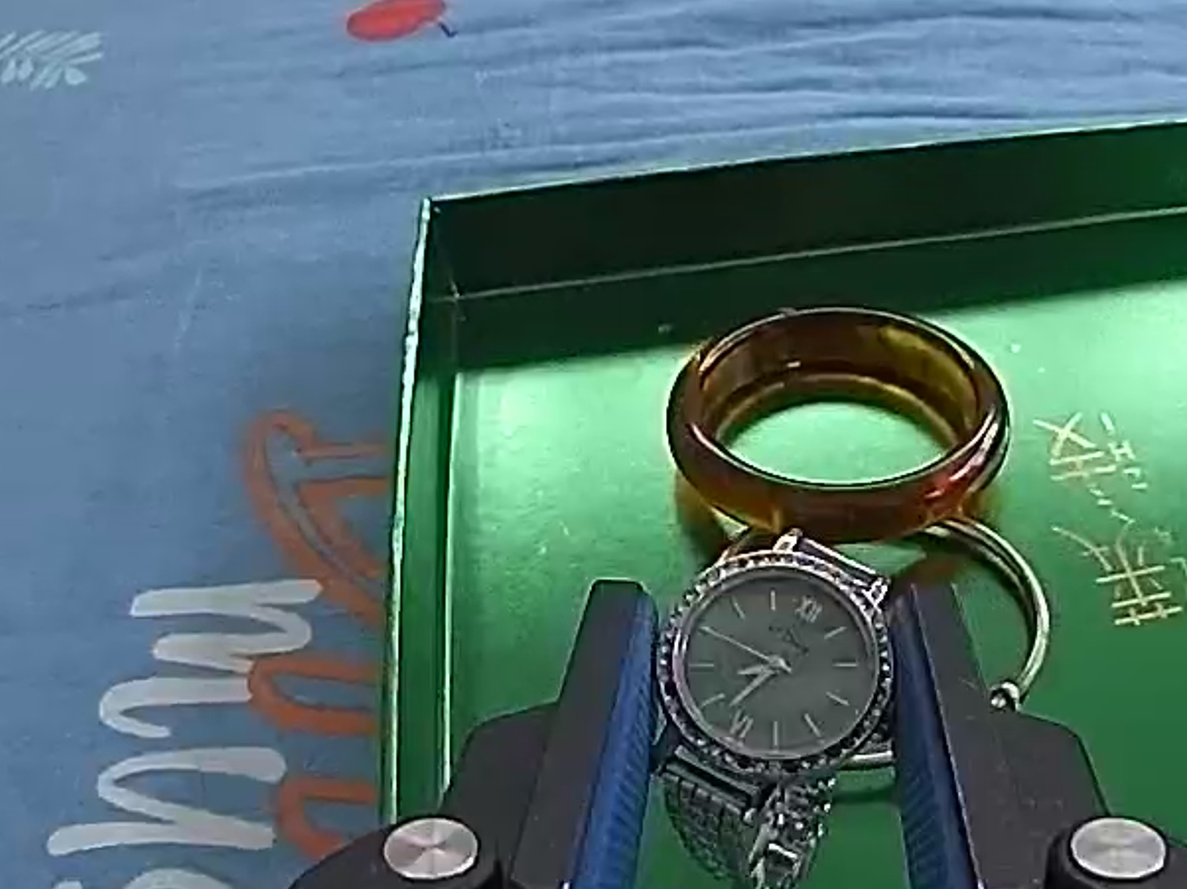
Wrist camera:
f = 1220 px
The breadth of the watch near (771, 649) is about 2 centimeters.
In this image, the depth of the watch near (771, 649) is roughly 11 centimeters.
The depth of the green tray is 33 centimeters.
